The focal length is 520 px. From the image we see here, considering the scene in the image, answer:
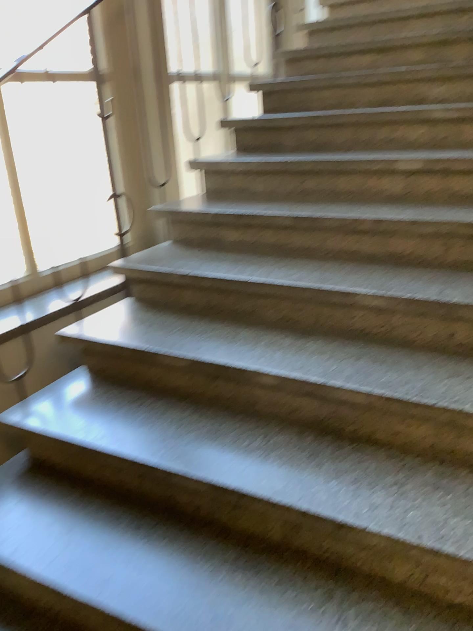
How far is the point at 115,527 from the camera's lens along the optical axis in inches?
55.7

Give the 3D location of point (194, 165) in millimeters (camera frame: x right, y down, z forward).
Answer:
(-190, -666, 2439)

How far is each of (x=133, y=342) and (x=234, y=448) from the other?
20.5 inches

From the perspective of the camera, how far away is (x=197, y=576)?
125cm

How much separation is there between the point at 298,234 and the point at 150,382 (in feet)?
2.60

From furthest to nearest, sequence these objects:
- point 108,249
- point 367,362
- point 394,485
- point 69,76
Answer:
point 108,249 → point 69,76 → point 367,362 → point 394,485

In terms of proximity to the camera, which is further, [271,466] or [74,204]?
[74,204]

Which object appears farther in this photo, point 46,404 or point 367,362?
point 46,404

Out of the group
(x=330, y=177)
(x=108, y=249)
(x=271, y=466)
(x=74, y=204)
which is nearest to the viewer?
(x=271, y=466)

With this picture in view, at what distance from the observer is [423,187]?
79.4 inches

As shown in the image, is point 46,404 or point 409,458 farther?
point 46,404

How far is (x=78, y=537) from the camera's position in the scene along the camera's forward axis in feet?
4.57

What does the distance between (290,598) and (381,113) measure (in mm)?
2053

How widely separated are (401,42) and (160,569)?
2.67 metres

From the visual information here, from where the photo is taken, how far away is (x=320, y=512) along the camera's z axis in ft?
4.03

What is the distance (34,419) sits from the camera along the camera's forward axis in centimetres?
173

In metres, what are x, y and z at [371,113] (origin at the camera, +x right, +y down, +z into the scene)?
(0.63, -0.89, 2.40)

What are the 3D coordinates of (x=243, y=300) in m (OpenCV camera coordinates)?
(0.03, -0.03, 1.84)

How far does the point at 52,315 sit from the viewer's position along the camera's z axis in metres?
2.13

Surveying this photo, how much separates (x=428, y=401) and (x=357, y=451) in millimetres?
240

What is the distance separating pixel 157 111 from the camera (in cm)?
258

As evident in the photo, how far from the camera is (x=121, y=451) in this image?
4.80 feet

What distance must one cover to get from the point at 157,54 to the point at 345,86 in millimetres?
977
